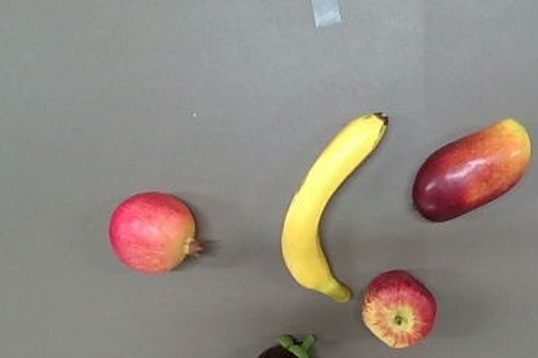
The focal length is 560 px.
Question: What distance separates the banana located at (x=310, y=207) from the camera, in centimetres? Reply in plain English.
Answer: The distance between the lens and the banana located at (x=310, y=207) is 52.4 cm.

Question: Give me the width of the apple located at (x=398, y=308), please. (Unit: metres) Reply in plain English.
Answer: To grasp the apple located at (x=398, y=308), the gripper must open about 0.072 m.

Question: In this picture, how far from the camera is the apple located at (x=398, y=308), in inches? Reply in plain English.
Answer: Measured from the camera, the apple located at (x=398, y=308) is 20.3 in away.

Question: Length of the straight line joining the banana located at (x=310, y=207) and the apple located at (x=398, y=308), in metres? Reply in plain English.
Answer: Taking depth into account, the banana located at (x=310, y=207) and the apple located at (x=398, y=308) are 0.124 m apart.

